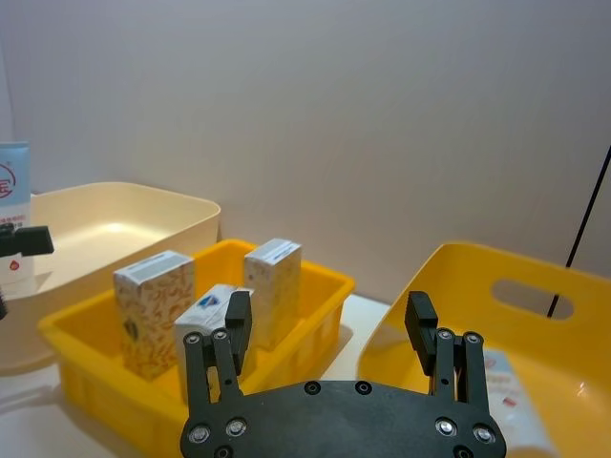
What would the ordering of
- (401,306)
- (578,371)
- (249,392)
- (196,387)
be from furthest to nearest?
1. (578,371)
2. (401,306)
3. (249,392)
4. (196,387)

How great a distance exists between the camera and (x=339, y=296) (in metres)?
0.378

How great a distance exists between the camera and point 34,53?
2.198 feet

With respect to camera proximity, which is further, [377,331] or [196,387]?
[377,331]

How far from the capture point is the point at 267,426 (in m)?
0.110

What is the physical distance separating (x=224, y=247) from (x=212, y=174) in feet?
0.534

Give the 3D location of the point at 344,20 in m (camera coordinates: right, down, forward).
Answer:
(0.043, -0.244, 0.436)

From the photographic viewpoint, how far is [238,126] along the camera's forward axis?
1.753ft

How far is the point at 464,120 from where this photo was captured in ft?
1.358

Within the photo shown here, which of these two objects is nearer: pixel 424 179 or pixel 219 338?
pixel 219 338

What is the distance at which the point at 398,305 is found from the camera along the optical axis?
0.289 m

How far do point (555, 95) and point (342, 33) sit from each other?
239mm

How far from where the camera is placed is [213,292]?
293 mm

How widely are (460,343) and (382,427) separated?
5.5cm

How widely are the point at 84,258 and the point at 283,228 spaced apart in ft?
0.956

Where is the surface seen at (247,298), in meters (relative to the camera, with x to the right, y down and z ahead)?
(-0.026, 0.030, 0.164)

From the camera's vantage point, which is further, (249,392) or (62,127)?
(62,127)

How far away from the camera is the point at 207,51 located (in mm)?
520

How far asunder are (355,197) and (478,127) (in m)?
0.166

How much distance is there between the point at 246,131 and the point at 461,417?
1.575 feet

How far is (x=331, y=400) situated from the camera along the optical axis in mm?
117

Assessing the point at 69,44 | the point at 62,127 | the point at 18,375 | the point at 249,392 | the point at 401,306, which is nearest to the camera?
the point at 249,392

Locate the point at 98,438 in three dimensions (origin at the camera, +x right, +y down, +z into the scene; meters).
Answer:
(-0.157, 0.158, 0.280)
